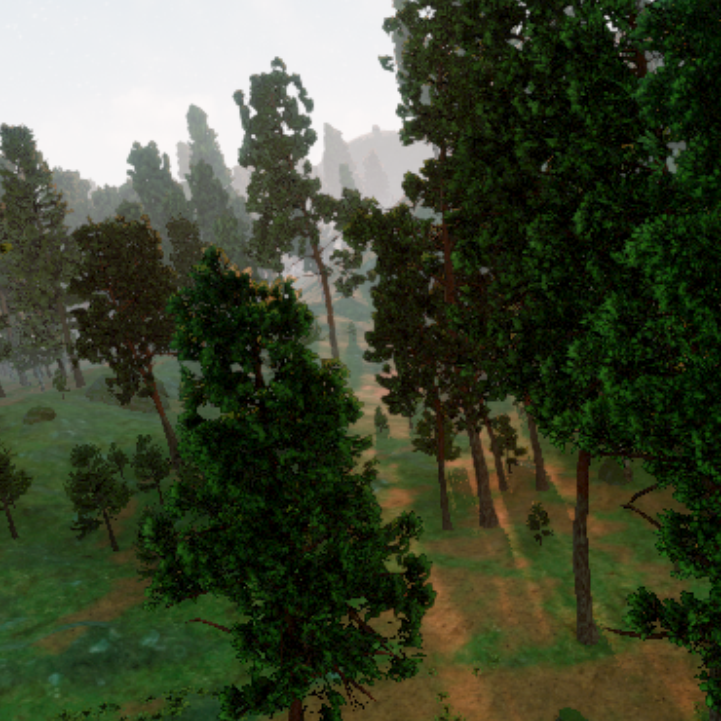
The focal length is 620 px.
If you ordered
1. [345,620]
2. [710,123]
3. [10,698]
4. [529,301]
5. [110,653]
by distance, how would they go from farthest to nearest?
[345,620], [110,653], [10,698], [529,301], [710,123]

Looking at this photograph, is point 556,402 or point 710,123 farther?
point 556,402

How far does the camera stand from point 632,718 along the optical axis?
100 ft

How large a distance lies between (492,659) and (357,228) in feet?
99.5

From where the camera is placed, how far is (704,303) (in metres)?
12.6

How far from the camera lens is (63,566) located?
154ft

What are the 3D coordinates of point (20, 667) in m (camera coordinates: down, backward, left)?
(16.50, -35.06, 18.09)

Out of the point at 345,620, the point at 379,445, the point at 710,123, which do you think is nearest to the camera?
the point at 710,123

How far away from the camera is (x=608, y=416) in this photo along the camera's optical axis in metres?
15.5

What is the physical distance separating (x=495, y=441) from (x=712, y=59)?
4584 centimetres

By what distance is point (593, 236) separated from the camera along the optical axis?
20484 millimetres

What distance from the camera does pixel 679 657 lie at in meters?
33.9

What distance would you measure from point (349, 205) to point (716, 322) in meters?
64.5

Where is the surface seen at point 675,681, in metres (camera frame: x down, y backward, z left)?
(17.21, -32.34, -17.03)

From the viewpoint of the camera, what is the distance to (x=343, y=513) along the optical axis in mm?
17615

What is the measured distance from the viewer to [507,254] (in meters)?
27.8

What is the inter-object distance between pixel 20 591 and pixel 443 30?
47957 mm

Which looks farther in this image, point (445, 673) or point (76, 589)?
point (76, 589)

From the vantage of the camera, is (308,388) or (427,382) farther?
(427,382)

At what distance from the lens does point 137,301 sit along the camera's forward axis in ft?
192

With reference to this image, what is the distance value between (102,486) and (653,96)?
4446 cm

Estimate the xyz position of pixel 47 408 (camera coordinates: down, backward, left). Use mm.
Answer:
(5145, -70583, 33603)

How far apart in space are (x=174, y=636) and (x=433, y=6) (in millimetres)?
46519
